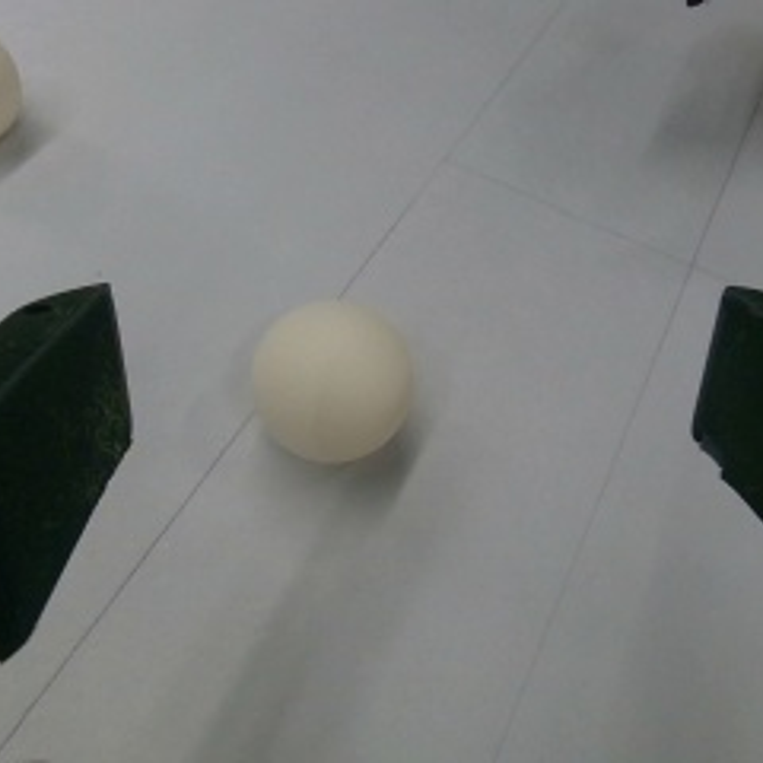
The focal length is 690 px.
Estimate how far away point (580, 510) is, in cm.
18.0
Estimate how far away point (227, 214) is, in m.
0.228
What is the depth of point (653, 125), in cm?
26.9
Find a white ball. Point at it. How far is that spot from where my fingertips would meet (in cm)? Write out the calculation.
Where the fingertips would meet: pixel (398, 351), depth ≈ 10.8 cm
White ball: pixel (332, 357), depth ≈ 15.6 cm
Forward = object depth − fingertip depth = 15.6 − 10.8 = 4.8 cm
Right of the fingertips ≈ -1.3 cm
Down from the fingertips ≈ -0.1 cm
Straight-line distance = √(forward² + right² + down²) = √(4.8² + (-1.3)² + (-0.1)²) = 5.0 cm
